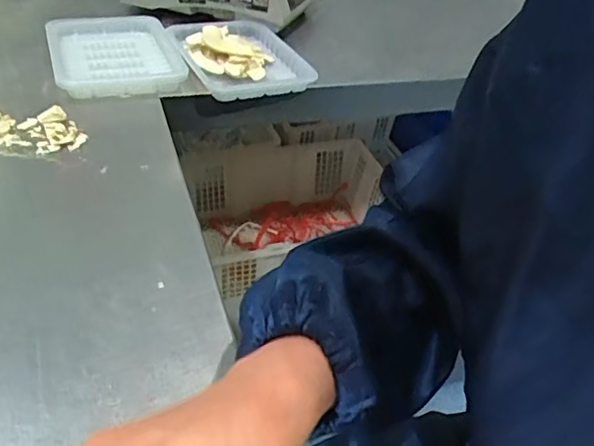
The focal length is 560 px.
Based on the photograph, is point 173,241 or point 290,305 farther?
point 173,241

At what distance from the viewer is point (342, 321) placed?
26.7 centimetres

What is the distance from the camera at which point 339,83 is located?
2.219ft

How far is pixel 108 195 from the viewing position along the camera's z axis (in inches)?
18.64

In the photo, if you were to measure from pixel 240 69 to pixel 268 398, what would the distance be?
0.473 meters

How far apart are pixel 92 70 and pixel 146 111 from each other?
8.2cm

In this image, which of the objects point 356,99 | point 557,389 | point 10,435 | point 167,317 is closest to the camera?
point 557,389

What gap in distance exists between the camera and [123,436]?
208 mm

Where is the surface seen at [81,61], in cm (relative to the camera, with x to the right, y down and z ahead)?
(-23.9, -17.9, 61.8)

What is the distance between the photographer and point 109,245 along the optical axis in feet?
1.395

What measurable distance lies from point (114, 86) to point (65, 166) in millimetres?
126

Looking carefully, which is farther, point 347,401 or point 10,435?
point 10,435

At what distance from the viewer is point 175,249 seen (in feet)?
1.424

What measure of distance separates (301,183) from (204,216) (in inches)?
10.19

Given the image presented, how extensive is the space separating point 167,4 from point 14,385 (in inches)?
22.72

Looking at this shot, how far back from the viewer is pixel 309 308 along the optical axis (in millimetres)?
277

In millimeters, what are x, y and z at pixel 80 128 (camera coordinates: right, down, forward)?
(-206, -89, 528)

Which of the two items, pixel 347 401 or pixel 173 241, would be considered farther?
pixel 173 241

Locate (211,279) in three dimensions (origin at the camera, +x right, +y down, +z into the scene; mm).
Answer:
(-62, 41, 402)

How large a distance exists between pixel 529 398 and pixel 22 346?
28.6 cm

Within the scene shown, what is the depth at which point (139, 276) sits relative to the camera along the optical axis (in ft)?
1.293

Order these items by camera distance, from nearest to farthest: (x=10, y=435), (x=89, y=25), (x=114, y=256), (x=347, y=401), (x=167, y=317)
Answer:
(x=347, y=401)
(x=10, y=435)
(x=167, y=317)
(x=114, y=256)
(x=89, y=25)

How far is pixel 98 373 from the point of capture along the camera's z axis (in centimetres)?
32.9
